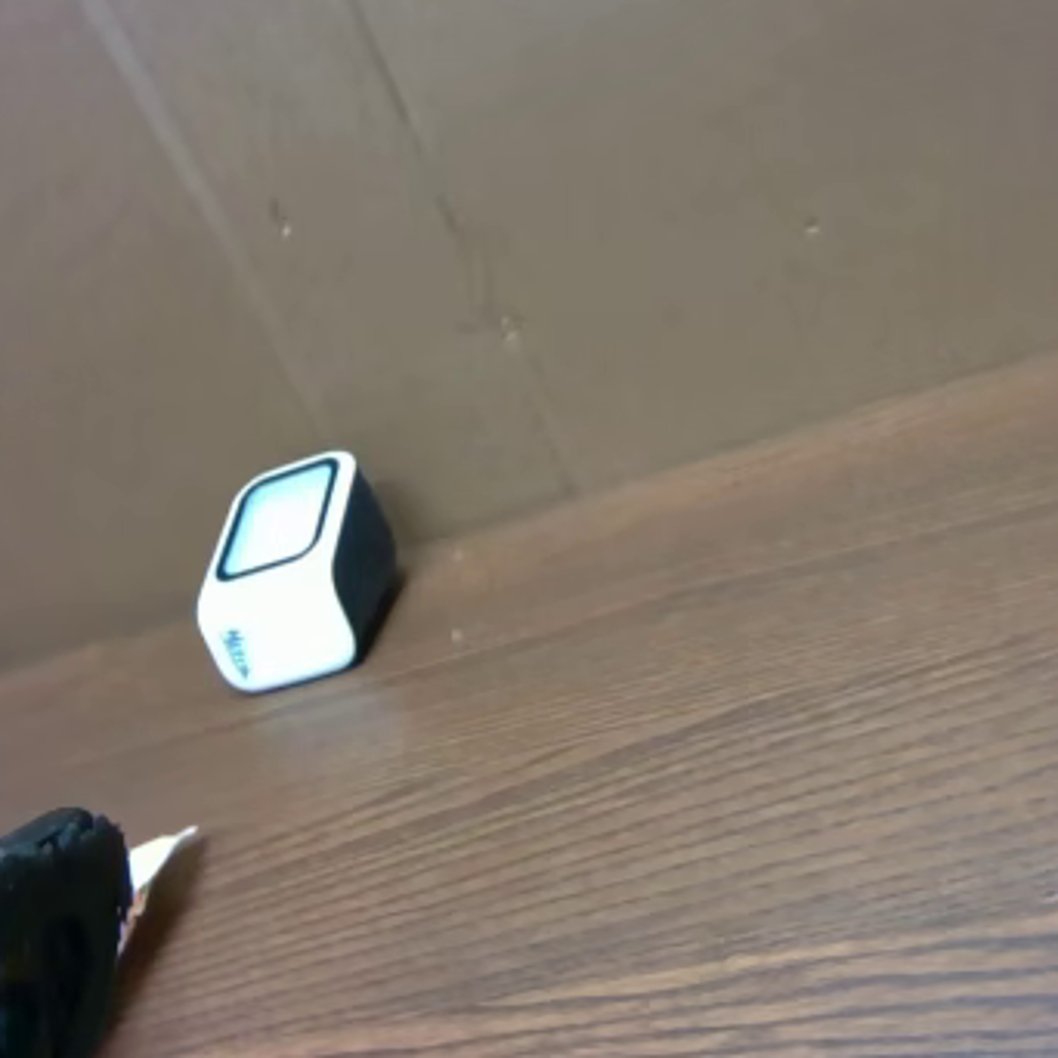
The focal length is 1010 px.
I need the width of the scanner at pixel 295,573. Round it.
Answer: About 0.12 m
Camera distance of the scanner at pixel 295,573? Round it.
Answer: About 0.56 m
